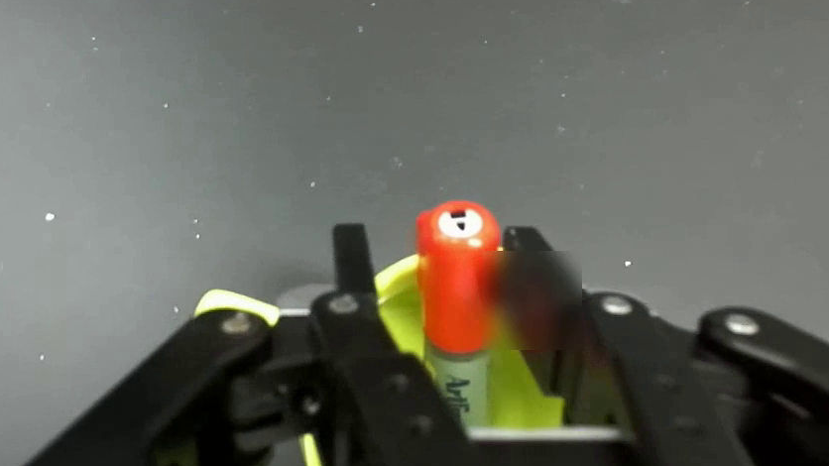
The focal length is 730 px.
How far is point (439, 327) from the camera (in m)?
0.17
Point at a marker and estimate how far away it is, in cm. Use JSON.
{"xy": [456, 228], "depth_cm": 16.0}
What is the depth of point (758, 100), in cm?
30.3
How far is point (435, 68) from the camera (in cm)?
29.9
